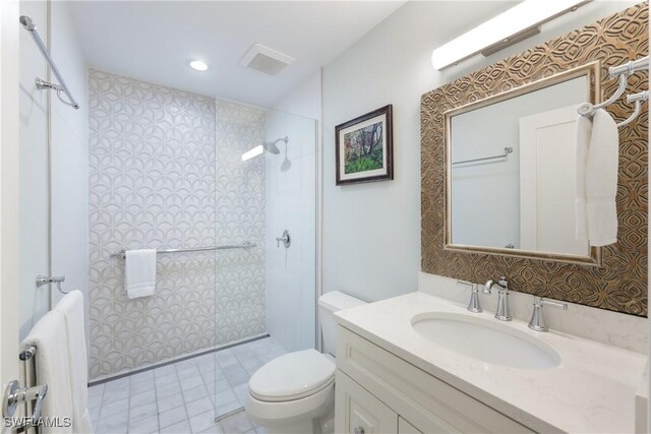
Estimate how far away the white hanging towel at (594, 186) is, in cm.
73.3
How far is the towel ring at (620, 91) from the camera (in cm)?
72.4
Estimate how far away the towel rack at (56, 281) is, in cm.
102.4
